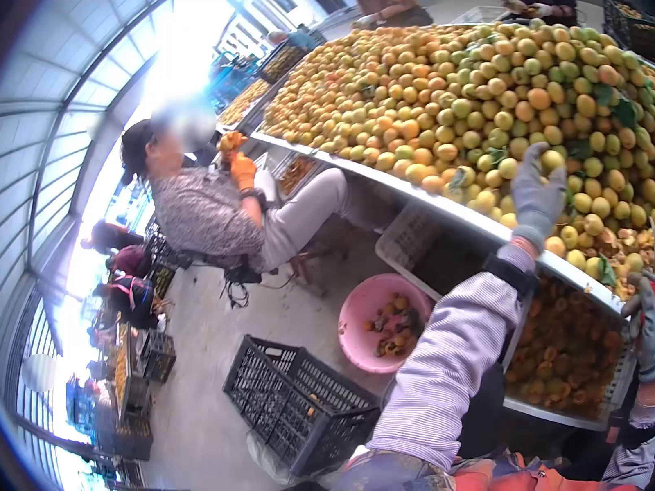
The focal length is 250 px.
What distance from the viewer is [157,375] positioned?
5.458 feet

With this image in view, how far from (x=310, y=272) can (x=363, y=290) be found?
39.6cm

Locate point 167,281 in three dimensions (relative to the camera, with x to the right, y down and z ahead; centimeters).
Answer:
(-187.4, 40.7, 248.1)

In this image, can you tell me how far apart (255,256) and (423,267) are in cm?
62.4

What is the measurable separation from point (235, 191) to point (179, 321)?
1.797 metres

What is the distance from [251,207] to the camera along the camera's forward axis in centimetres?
76.9

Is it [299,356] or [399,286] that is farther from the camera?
[299,356]

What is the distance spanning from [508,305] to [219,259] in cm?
78.9

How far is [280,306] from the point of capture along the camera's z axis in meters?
1.296

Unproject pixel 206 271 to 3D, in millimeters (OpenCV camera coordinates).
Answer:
(-1039, 224, 1980)

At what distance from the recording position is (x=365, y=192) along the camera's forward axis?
863mm

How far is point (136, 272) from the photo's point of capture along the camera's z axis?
231.5 cm

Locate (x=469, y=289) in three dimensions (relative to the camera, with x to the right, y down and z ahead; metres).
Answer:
(0.158, 0.050, 0.249)

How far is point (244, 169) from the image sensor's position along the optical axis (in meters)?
0.811

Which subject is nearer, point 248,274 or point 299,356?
point 248,274

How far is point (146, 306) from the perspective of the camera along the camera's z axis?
194.4 centimetres

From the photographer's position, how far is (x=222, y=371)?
4.408ft

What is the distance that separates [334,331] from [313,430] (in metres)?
0.505

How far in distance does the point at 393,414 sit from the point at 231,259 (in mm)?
737

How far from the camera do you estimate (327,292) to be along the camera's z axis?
1134 millimetres
